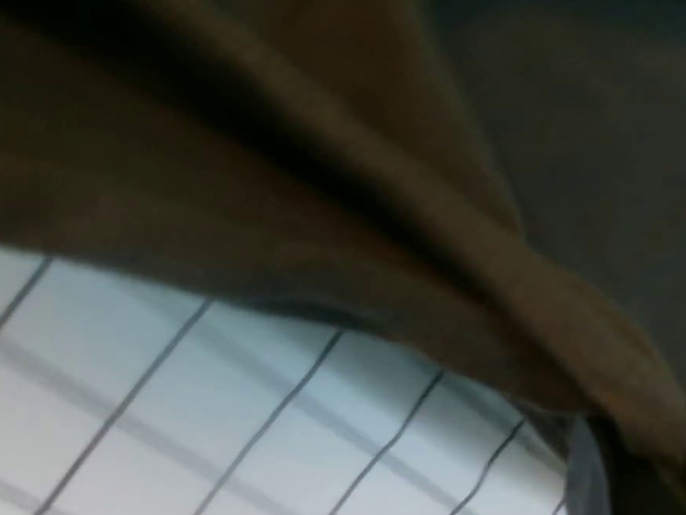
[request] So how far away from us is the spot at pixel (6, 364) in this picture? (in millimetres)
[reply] 226mm.
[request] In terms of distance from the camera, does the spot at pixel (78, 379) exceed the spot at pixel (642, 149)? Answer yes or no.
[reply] No.
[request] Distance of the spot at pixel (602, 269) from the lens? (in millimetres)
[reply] Somewhere near 292mm.
